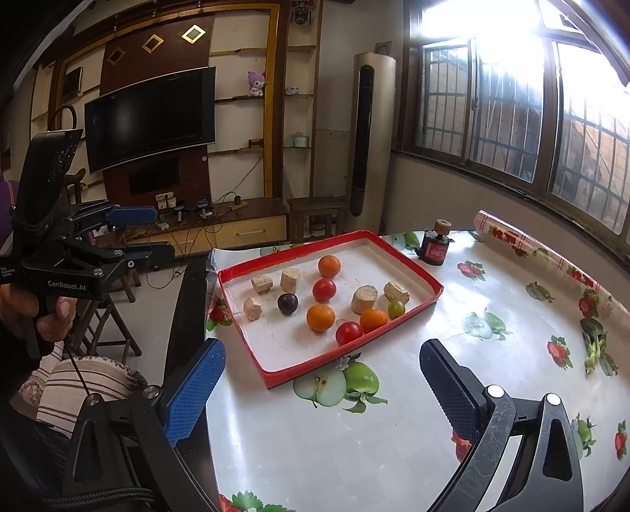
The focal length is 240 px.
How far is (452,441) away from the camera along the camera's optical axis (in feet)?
0.572

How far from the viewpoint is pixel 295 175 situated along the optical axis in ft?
6.845

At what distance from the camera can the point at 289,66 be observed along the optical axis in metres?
1.524

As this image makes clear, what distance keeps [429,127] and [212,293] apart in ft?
7.532

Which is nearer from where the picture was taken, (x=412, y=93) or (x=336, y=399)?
(x=336, y=399)

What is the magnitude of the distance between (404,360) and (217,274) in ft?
1.011

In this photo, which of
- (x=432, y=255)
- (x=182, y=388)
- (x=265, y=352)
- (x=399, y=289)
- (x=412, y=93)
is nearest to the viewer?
(x=182, y=388)

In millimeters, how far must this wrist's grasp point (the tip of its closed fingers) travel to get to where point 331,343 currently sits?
168

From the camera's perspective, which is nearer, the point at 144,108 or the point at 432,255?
the point at 432,255

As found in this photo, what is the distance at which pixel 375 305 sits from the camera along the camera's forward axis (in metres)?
0.348

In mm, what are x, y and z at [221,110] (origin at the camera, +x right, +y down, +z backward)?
(-842, -1357, -1583)

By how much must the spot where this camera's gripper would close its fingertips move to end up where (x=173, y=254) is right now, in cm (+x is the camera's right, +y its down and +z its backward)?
(-11.7, -5.0, -3.5)

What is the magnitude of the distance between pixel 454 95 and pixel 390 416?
225.3 cm

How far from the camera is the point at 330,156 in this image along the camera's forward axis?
2.148m

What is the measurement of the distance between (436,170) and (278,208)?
4.295 feet

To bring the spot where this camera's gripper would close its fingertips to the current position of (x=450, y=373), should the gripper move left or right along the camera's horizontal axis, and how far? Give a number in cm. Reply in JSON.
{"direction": "right", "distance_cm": 4.9}

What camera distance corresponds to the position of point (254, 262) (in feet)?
1.242

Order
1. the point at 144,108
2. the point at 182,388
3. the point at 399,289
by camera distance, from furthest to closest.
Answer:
the point at 144,108, the point at 399,289, the point at 182,388

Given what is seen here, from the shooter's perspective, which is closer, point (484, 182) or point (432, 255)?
point (432, 255)

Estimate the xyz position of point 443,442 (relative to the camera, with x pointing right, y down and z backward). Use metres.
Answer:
(0.123, 0.173, -0.175)

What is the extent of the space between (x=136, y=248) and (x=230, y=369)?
0.171 m

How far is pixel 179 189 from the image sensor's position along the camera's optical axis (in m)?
1.784

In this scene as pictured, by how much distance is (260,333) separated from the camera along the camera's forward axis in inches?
11.57

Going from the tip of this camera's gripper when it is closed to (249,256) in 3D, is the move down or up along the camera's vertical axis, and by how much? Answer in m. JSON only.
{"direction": "up", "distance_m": 0.062}

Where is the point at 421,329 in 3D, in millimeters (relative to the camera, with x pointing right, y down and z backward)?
(142, 82, -316)

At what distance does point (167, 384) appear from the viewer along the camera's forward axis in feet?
0.224

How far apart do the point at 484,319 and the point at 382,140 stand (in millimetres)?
1868
